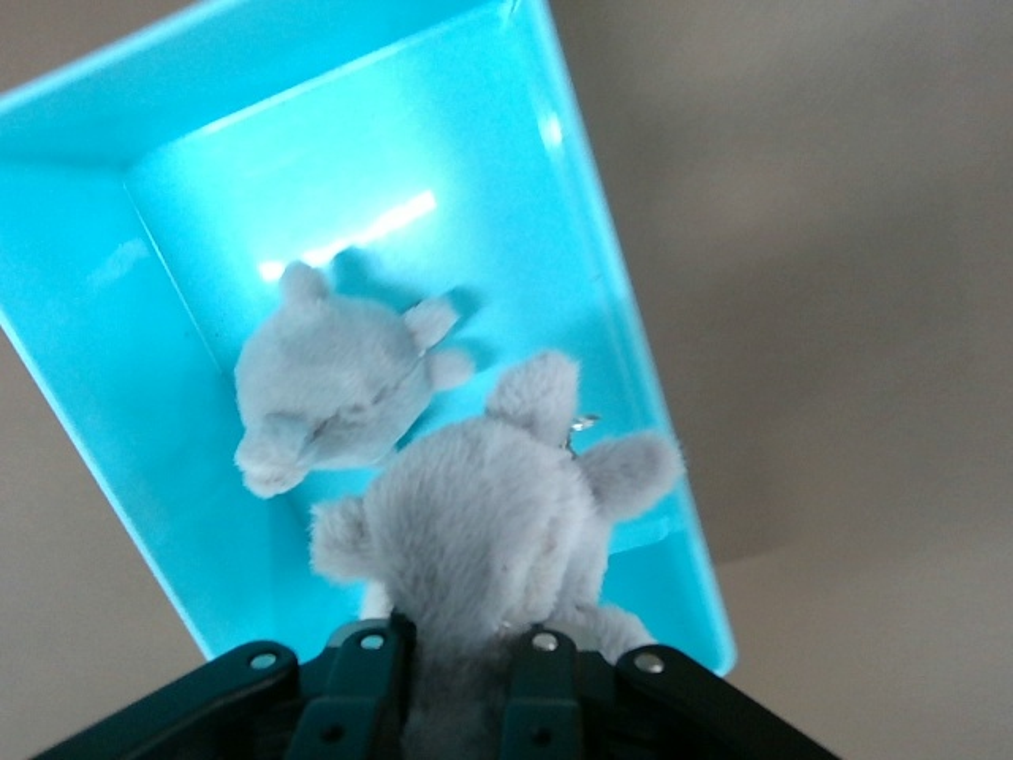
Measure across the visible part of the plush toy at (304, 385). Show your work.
Physical size ≈ 8.9 cm
Opposite edges: (236, 368), (418, 414)
Apparent size = √((418 − 236)² + (414 − 368)²) = 188 px
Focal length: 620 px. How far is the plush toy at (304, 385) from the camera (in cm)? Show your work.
Distance from the camera = focal length × physical size / apparent size = 620 × 8.9 / 188 = 29.4 cm
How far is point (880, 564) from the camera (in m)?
0.362
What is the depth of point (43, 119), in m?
0.242
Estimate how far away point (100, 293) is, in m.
0.289
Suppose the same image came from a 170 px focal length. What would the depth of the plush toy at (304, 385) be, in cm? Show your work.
Distance from the camera = focal length × physical size / apparent size = 170 × 8.9 / 188 = 8.0 cm
